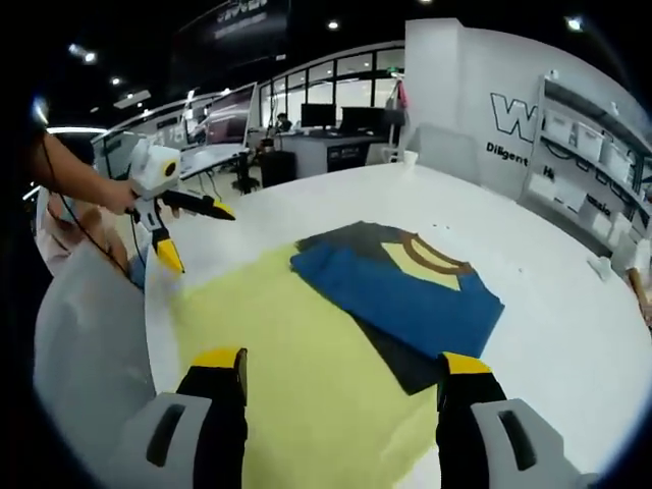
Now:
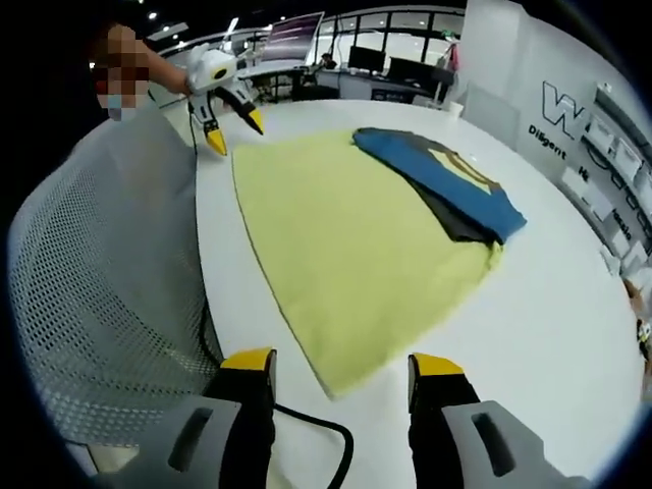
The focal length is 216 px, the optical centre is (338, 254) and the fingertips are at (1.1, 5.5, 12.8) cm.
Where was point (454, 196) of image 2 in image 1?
[412, 325]
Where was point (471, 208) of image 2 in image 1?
[432, 338]
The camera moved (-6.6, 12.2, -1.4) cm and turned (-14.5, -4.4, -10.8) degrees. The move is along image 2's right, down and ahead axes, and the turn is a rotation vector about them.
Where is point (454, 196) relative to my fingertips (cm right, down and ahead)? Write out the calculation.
In image 1: (412, 325)
Lens distortion: too large to triangulate
Estimated depth ≈ 26.2 cm
Right of the camera ≈ 16.2 cm
Down from the camera ≈ -8.2 cm
Offset = (right, down, depth) - fingertips = (16.2, -8.2, 26.2) - (1.1, 5.5, 12.8) = (15.1, -13.7, 13.4) cm
Between the fingers? no
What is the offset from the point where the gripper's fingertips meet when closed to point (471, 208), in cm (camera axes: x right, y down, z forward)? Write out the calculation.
In image 1: (432, 338)
Lens distortion: too large to triangulate
Estimated depth ≈ 24.6 cm
Right of the camera ≈ 17.8 cm
Down from the camera ≈ -6.2 cm
Offset = (right, down, depth) - fingertips = (17.8, -6.2, 24.6) - (1.1, 5.5, 12.8) = (16.7, -11.7, 11.8) cm
Between the fingers? no
